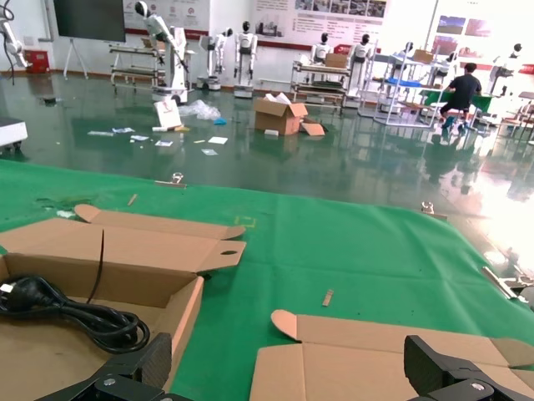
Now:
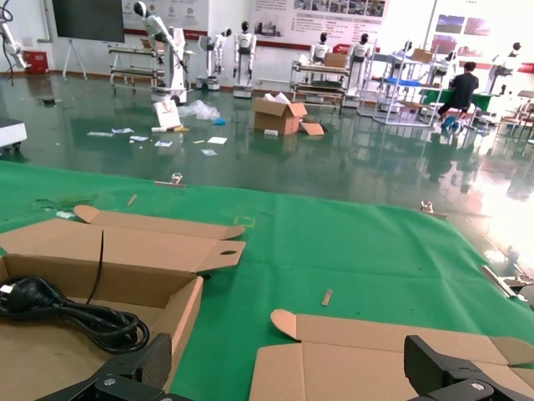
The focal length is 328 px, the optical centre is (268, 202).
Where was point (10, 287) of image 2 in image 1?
[10, 286]
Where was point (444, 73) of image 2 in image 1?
[445, 74]
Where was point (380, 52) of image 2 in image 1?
[381, 52]
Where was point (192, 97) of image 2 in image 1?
[193, 97]
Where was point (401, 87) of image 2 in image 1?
[402, 87]
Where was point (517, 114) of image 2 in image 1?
[518, 115]
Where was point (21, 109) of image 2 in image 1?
[22, 108]
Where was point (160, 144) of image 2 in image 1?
[161, 144]
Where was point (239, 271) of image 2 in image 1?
[240, 271]
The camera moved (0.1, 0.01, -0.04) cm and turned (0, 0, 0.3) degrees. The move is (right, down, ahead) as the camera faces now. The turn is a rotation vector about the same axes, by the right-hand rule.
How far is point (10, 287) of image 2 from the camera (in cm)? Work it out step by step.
In image 1: (10, 286)
Lens distortion: small
Corrected for the turn = (10, 286) rotated by (0, 0, -0.3) degrees = (10, 287)
Shift in x = 10 - 10 = 0 px, too small to triangulate
Depth ≈ 34.4 cm
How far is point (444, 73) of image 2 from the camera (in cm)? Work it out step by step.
In image 1: (445, 74)
Lens distortion: small
Corrected for the turn = (445, 74) rotated by (0, 0, -0.3) degrees = (444, 73)
Shift in x = 444 - 444 = 0 px, too small to triangulate
Depth ≈ 524.9 cm
